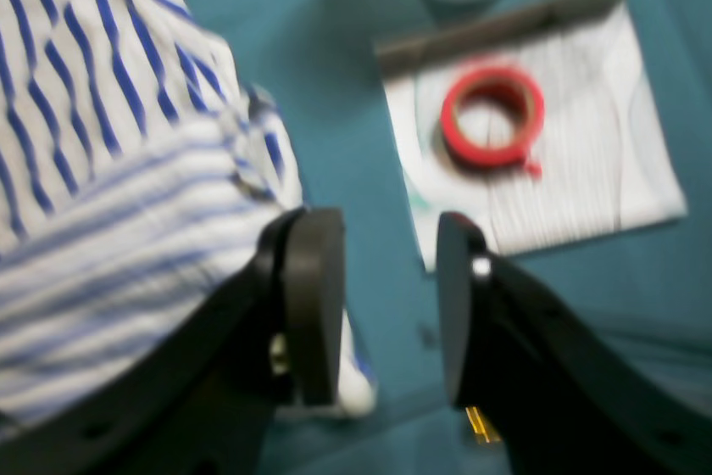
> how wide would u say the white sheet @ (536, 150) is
about 122 millimetres
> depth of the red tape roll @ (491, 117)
about 222 millimetres
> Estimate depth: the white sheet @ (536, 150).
about 220 millimetres
